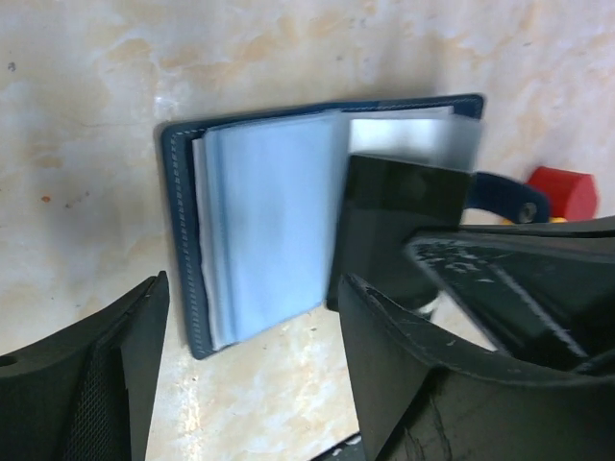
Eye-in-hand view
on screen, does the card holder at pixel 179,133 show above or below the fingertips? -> Above.
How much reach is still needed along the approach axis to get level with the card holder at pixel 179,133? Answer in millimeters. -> 42 mm.
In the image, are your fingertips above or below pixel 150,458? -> Above.
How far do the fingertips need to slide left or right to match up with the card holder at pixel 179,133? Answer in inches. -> 1.1 in to the left.
